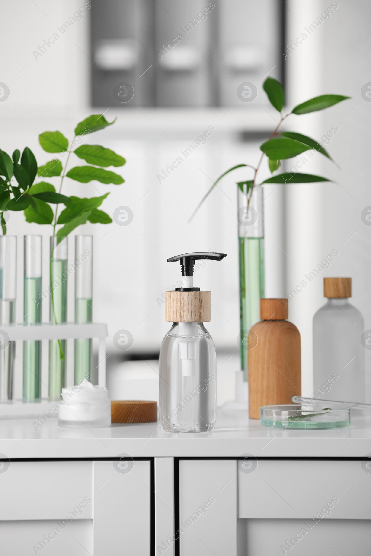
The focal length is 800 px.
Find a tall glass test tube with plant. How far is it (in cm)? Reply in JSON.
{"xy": [254, 202], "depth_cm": 82.0}
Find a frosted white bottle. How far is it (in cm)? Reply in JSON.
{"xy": [339, 346], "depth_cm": 77.6}
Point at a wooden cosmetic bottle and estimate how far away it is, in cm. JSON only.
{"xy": [273, 358], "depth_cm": 73.5}
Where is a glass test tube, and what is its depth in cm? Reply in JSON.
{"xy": [251, 264], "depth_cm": 80.8}
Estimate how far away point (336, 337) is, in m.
0.78
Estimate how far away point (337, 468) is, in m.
0.64
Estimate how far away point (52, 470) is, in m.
0.65
